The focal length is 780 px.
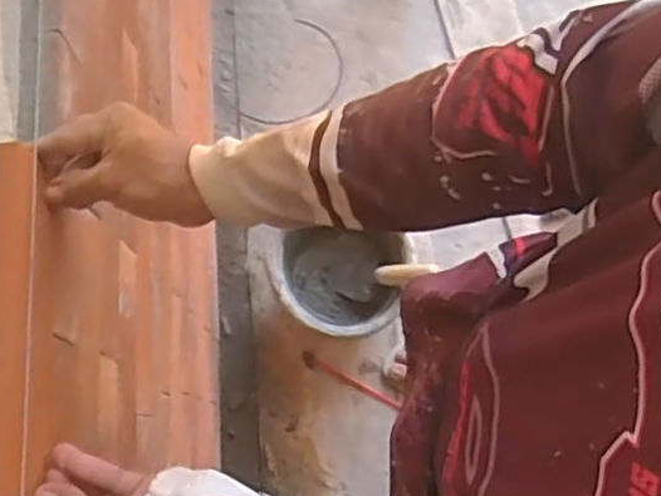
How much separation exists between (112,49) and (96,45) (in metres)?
0.06

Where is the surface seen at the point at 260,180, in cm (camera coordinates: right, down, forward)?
(-4.4, -4.3, 49.8)

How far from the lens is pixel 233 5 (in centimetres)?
161.4

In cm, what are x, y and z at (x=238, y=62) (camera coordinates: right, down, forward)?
(-18.6, -37.4, 157.6)

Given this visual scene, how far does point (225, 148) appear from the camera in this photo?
502mm

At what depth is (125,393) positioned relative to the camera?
74.9 cm

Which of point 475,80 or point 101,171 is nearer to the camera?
point 475,80

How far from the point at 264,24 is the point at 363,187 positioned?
1193 millimetres

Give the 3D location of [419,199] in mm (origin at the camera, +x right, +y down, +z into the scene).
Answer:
(53, -29, 469)

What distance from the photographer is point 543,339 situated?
0.36 metres

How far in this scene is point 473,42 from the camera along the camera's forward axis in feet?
5.12

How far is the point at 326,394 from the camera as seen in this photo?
1407 millimetres

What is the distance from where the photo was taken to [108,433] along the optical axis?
701 millimetres

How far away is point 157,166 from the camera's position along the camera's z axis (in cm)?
51.7

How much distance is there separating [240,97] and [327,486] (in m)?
0.75

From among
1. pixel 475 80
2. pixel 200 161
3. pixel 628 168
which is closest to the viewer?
pixel 628 168

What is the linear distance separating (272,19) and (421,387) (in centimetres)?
119.2

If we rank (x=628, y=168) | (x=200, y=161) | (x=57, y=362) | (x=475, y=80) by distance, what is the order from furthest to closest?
(x=57, y=362) > (x=200, y=161) > (x=475, y=80) > (x=628, y=168)

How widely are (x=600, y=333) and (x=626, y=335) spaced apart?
1.9cm

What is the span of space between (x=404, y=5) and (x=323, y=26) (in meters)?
0.17

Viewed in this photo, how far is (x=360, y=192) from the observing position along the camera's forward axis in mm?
479

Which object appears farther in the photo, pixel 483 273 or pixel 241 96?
pixel 241 96

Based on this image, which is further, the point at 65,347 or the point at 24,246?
the point at 65,347
